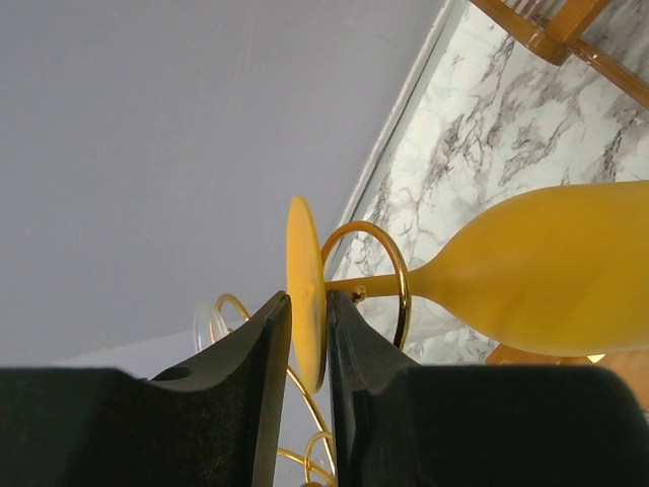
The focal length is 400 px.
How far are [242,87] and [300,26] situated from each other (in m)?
0.092

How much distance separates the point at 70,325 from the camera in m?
0.553

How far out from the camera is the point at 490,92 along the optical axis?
44.8 cm

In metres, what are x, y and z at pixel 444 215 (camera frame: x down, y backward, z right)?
(-0.043, -0.513, 0.150)

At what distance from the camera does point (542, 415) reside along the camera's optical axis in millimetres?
31

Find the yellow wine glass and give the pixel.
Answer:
(537, 274)

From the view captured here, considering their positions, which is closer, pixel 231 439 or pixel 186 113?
pixel 231 439

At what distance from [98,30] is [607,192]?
1.339 feet

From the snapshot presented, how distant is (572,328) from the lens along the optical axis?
153mm

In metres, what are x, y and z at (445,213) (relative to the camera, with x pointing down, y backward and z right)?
(-0.045, -0.511, 0.151)

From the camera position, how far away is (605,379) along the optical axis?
33mm

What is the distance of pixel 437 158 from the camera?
1.690 ft

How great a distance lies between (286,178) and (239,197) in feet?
0.237

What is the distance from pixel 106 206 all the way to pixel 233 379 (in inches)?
18.58

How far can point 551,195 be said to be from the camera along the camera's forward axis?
0.167m

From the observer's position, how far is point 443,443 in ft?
0.097

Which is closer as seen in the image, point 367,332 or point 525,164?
point 367,332

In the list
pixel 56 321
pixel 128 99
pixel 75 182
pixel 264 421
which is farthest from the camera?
pixel 56 321

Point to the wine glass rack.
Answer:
(390, 266)
